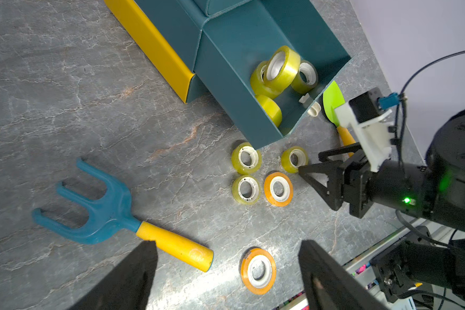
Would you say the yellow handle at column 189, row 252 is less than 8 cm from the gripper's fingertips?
No.

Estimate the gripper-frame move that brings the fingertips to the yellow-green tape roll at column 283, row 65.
Right by 6.9 cm, up by 7.5 cm, forward by 16.6 cm.

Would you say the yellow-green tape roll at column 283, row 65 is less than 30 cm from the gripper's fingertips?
Yes.

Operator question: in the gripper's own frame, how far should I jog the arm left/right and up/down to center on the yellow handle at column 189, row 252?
Left by 4.4 cm, down by 12.2 cm.

